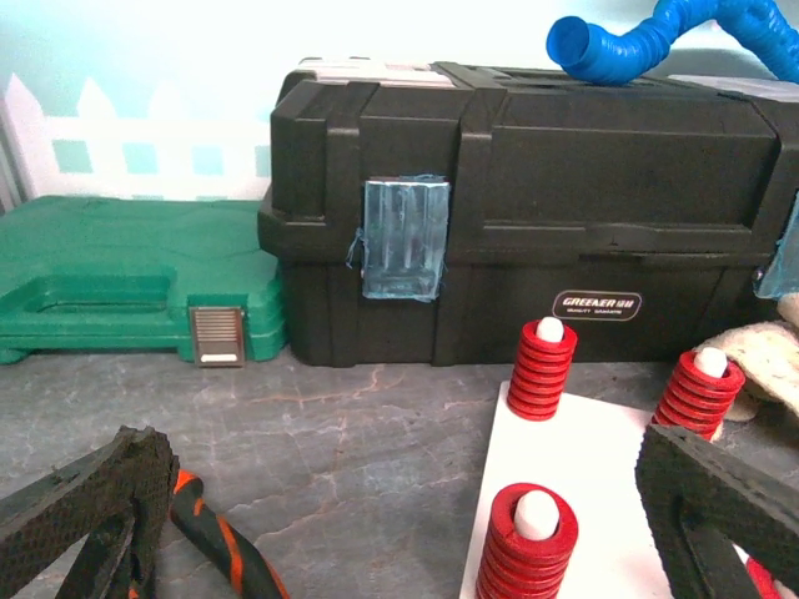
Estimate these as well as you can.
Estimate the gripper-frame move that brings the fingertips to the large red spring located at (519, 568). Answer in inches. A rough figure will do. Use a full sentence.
In the end effector's own frame, reaching the large red spring located at (519, 568) takes a move of 1 in right, 3 in down and 1 in forward.
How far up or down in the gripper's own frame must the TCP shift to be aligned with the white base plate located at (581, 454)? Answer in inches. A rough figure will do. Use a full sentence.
For the arm to point straight at the white base plate located at (581, 454), its up/down shift in gripper coordinates is 5 in down.
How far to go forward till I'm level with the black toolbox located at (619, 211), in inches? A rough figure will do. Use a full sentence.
The remaining forward travel before the fingers are even with the black toolbox located at (619, 211) is 8 in.
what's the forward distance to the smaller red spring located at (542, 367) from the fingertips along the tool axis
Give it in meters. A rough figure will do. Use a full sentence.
Counting only the direction the gripper points, the smaller red spring located at (542, 367) is ahead of the jaw tips by 0.15 m.
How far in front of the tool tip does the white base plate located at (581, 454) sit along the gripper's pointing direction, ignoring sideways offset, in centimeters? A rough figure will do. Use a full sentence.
The fingertips would come level with the white base plate located at (581, 454) after a forward move of 13 cm.
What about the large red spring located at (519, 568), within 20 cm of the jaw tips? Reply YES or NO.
YES
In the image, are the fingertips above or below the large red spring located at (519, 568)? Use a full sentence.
In the image, the fingertips are above the large red spring located at (519, 568).
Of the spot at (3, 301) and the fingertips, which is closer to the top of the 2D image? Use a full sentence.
The spot at (3, 301) is nearer the top of the 2D image than the fingertips.
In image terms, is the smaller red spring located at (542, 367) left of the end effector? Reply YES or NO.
NO
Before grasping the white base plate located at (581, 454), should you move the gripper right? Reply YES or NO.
YES
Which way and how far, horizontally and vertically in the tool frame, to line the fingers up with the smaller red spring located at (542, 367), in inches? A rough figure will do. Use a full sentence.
The in-plane displacement from the gripper axis to the smaller red spring located at (542, 367) amounts to 3 in right and 3 in down.
